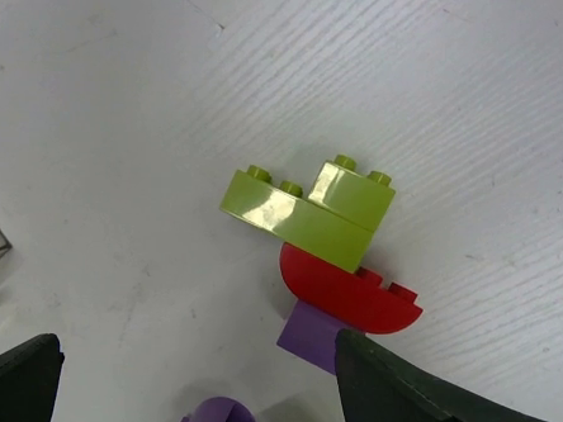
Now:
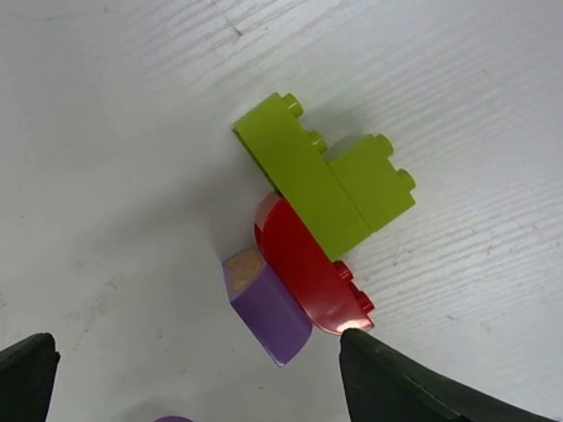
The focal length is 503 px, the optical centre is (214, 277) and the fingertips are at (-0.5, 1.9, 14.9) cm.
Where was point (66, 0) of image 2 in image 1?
[83, 31]
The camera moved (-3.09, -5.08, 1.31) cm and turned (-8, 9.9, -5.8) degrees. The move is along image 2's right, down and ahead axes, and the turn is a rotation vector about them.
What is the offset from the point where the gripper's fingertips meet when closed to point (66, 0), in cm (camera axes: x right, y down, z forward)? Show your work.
In image 1: (83, 31)
Lens distortion: small
Corrected for the turn = (83, 31) rotated by (8, -9.9, 5.8) degrees = (2, -102)
Shift in y = -102 - 0 = -102 px
Pixels from centre = -102 - 277 = -379 px
Depth = (focal length × move down - pixels from centre × move ahead) / shift = (503 × (-5.08) - (-379) × 1.31) / (-102) = (-2555.24 - (-496.49)) / (-102) = -2058.75 / (-102) = 20.2 cm
Right of the camera ≈ -6.0 cm
Down from the camera ≈ -11.3 cm
Offset = (right, down, depth) - fingertips = (-6.0, -11.3, 20.2) - (-0.5, 1.9, 14.9) = (-5.5, -13.2, 5.3) cm
Is that point where the fingertips would close? no
